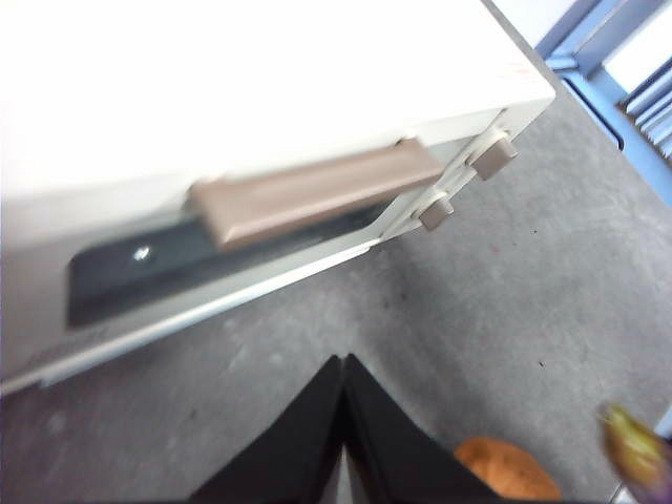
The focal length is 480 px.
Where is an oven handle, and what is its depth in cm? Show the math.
Location: (314, 191)
Endpoints: (310, 163), (322, 220)
Size in the image = sqrt((322 - 310)**2 + (220 - 163)**2) = 58 px
True size ~ 2.7 cm
Distance from the camera = focal length * true size / size in the image = 480 * 2.7 / 58 = 22.3 cm
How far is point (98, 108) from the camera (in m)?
0.162
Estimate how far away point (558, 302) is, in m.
0.563
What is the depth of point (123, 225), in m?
0.186
